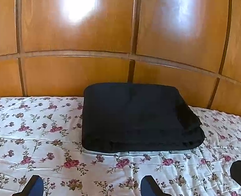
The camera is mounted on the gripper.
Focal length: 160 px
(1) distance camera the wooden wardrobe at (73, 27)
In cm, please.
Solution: Around 47.2 centimetres.
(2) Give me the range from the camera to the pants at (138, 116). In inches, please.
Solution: Around 13.9 inches.
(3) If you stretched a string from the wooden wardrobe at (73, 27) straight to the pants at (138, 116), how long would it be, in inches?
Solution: Around 13.5 inches.
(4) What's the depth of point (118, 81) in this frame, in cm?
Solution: Around 56.4 centimetres.
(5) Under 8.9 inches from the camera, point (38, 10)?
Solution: No.
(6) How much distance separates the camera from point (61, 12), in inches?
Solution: Around 17.5 inches.
